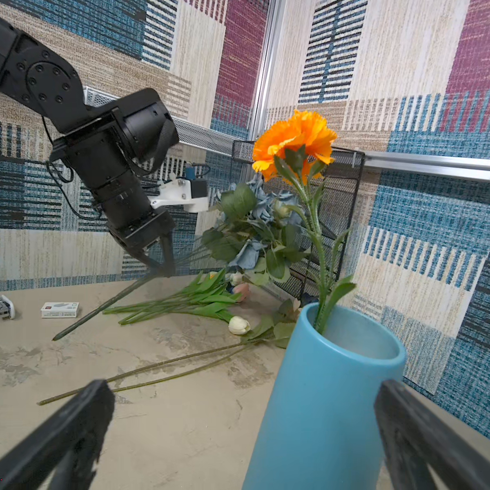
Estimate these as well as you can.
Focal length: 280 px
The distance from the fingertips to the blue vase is 11.5cm.
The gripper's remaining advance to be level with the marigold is 20.0cm.
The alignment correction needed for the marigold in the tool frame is 5.9cm right and 6.0cm up.
